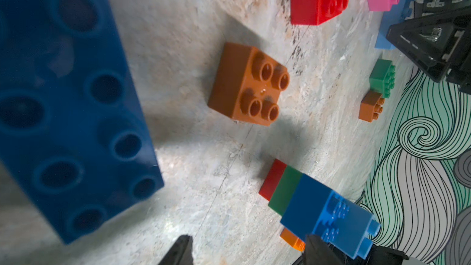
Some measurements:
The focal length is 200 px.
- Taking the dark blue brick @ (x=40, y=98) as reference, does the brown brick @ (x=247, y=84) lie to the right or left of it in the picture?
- Right
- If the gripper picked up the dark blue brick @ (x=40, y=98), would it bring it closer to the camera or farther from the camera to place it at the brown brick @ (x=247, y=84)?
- Farther
